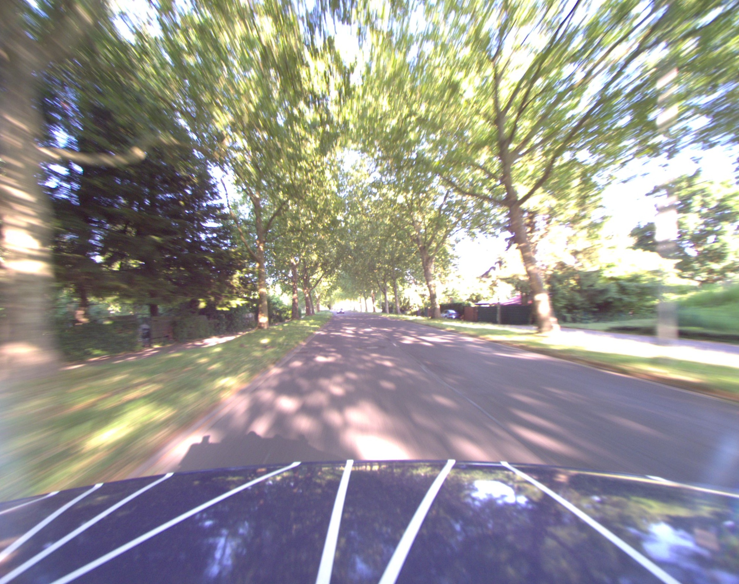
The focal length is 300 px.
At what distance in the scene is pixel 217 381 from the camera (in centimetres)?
613

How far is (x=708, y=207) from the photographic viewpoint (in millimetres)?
31444

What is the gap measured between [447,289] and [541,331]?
33568 mm

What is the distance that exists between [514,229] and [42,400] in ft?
47.7

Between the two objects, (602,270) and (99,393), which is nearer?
(99,393)

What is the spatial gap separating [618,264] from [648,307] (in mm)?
9283

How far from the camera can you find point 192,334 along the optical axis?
1990 centimetres

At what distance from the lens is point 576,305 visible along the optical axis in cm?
2209

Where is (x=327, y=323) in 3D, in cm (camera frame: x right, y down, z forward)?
(-437, 314, 2947)

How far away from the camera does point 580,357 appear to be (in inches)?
327

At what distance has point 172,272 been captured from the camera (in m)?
15.7

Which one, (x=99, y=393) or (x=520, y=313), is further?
(x=520, y=313)

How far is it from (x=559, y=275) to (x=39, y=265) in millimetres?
24600

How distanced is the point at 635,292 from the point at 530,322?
301 inches

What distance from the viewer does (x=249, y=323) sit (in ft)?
106

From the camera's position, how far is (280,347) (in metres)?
11.5

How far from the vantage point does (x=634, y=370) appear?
6.64 m

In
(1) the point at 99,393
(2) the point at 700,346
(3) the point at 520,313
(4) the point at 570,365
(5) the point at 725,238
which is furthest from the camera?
(5) the point at 725,238

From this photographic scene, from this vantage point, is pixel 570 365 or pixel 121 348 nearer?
pixel 570 365

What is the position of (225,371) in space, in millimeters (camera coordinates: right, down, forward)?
(-3552, 1941, 6998)

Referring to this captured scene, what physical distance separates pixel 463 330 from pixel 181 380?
1392 cm

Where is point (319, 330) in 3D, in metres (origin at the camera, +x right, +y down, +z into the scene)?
(-3.64, 2.73, 20.85)

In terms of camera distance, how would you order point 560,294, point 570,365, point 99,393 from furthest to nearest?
point 560,294, point 570,365, point 99,393
